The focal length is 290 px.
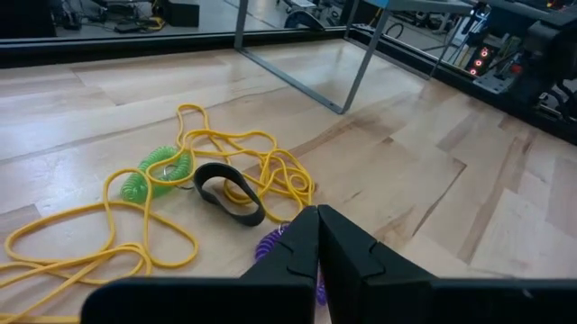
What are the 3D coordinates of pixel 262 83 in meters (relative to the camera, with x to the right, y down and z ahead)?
(-0.037, -0.106, 0.379)

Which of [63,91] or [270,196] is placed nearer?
[270,196]

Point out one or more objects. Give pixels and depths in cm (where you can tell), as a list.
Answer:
- purple ring (270,245)
- green coil (161,171): 20.6 cm
- black band (229,193)

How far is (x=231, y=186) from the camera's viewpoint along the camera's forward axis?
0.715ft

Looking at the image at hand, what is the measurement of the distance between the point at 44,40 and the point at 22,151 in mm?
171

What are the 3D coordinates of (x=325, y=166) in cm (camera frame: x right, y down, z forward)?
(3.2, 0.1, 27.2)

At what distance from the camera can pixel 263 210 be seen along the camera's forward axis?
0.201 meters

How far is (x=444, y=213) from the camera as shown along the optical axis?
260mm

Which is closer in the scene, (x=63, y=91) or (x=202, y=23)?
(x=63, y=91)

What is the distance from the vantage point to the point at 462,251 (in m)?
0.228

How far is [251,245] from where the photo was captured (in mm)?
187

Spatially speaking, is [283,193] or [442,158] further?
[442,158]

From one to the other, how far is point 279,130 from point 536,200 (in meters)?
0.290

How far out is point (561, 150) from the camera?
44.3 centimetres

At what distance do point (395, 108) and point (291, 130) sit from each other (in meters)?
0.193

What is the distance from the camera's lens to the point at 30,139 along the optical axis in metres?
0.211

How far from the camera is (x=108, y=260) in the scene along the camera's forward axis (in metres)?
0.157

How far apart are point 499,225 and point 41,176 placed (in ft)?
1.201
